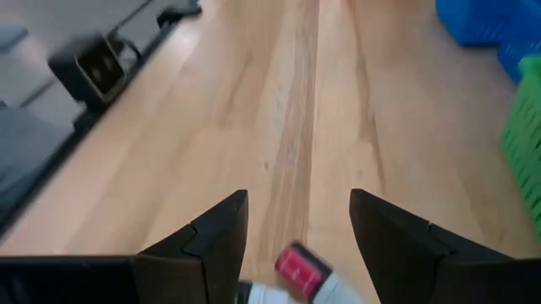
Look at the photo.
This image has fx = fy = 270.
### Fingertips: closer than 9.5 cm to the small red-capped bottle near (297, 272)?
yes

